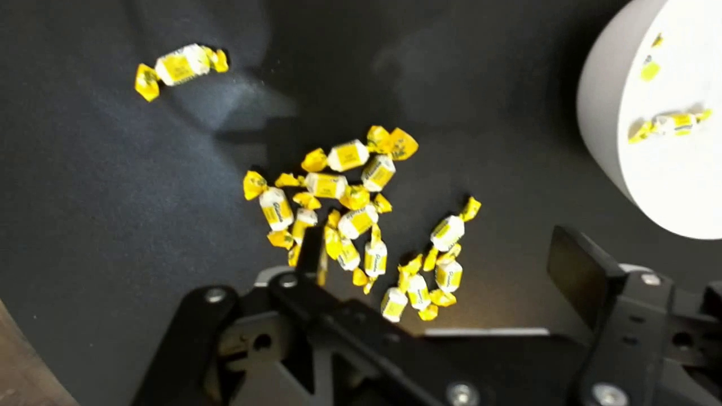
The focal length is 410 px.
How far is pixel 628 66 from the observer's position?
20.3 cm

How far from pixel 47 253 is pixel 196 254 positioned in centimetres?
8.7

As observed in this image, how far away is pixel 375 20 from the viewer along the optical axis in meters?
0.243

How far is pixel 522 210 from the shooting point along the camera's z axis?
309mm

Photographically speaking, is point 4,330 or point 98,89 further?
point 4,330

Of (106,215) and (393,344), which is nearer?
(393,344)

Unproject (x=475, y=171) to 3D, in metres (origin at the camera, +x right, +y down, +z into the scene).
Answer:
(0.078, -0.023, 0.290)

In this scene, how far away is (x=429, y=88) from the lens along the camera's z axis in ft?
0.864

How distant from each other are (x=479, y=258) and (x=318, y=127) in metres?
0.158

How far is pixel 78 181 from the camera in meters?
0.246

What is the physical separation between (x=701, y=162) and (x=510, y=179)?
128 millimetres

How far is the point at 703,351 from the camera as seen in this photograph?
11.3cm

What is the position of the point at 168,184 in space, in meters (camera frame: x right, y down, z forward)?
(-0.121, -0.012, 0.256)

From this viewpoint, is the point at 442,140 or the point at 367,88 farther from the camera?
the point at 442,140

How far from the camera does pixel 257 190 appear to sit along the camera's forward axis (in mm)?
255

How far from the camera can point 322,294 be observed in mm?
110

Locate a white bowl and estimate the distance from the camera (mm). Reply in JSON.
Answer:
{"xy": [601, 107], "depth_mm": 229}

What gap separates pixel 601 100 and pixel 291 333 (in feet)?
0.693
